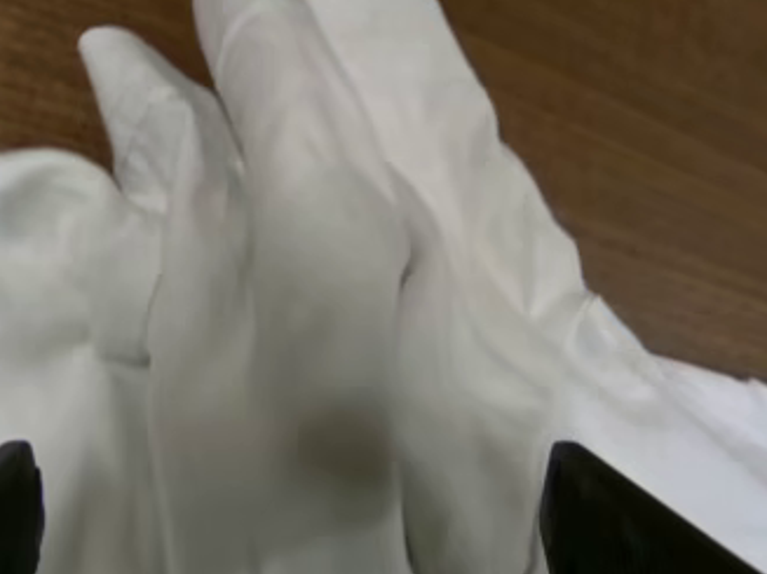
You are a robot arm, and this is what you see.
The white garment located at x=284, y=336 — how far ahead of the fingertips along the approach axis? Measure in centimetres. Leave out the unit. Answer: 2
